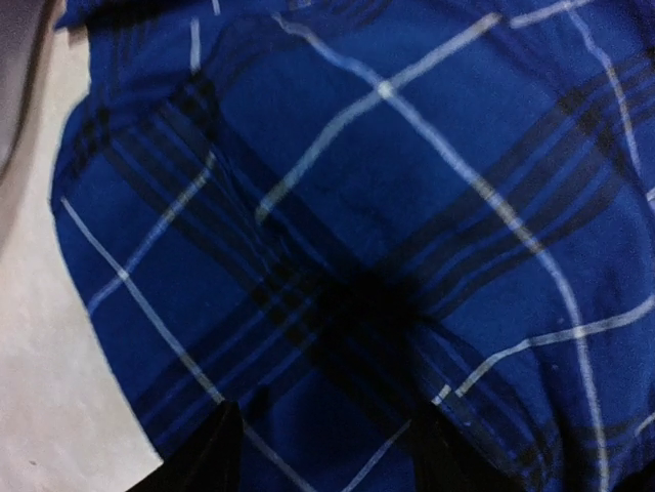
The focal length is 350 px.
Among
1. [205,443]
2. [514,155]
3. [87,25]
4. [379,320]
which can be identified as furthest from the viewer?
[87,25]

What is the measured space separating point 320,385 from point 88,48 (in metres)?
0.23

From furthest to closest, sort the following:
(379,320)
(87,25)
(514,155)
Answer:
(87,25) > (379,320) > (514,155)

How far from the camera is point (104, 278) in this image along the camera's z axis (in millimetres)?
134

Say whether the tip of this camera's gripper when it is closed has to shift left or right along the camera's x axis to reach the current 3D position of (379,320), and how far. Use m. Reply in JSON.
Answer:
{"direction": "right", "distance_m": 0.020}

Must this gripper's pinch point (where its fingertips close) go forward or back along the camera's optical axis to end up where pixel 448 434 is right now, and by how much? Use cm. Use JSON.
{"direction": "back", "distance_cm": 2.1}

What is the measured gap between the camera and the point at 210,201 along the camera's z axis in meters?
0.14

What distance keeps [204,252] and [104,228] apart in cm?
5.2

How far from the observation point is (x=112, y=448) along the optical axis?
13.6 cm

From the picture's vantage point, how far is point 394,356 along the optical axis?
120mm

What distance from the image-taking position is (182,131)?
13.9 centimetres

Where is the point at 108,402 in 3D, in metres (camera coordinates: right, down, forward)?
(-0.108, 0.081, 0.139)

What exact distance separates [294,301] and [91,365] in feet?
0.38

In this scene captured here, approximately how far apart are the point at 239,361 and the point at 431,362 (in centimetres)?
7.1

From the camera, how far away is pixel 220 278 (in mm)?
131

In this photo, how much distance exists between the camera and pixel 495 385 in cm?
11.2

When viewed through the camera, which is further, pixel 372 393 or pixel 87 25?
pixel 87 25

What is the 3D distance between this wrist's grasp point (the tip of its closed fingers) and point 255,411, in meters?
0.04

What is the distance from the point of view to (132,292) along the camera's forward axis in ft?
0.43

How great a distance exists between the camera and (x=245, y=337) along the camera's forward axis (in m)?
0.13

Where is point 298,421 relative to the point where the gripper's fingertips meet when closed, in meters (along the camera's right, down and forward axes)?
(-0.010, 0.013, 0.022)

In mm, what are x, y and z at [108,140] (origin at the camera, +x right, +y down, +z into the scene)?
(-104, -48, 141)

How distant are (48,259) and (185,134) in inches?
4.25

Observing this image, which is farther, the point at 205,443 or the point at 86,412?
the point at 86,412

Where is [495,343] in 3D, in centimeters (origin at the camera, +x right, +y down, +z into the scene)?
(6.2, 3.7, 11.3)

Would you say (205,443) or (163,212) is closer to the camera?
(205,443)

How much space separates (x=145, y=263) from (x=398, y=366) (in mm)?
109
